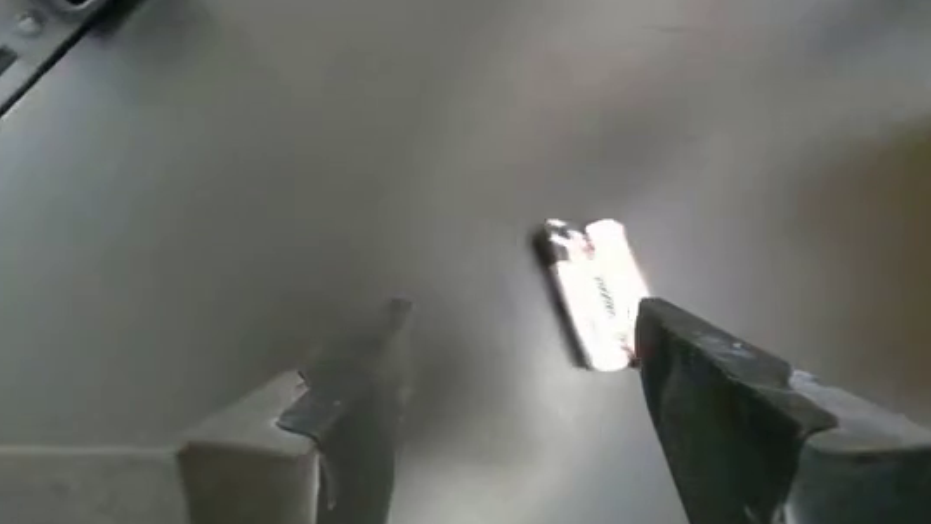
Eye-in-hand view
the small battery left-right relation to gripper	right
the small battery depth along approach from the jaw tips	9.0 centimeters
